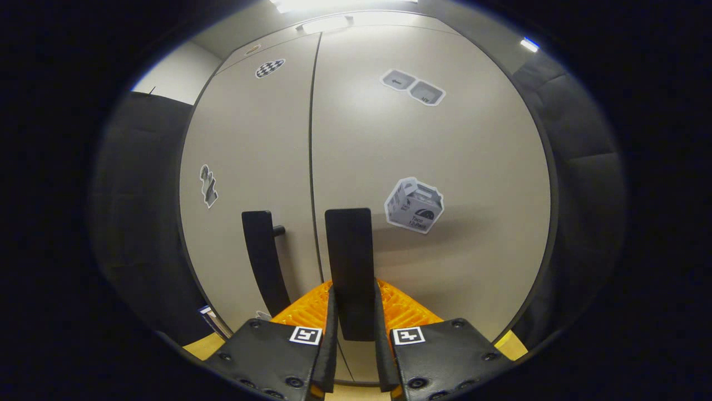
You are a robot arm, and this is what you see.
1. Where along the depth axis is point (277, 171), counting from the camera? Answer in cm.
15.9 centimetres.
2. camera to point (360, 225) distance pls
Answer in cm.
10.4 centimetres.
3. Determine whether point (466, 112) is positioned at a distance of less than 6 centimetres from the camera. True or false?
False.
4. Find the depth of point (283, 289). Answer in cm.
12.2 centimetres.
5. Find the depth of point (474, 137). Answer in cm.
13.7 centimetres.
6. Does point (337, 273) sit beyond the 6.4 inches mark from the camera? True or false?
False.
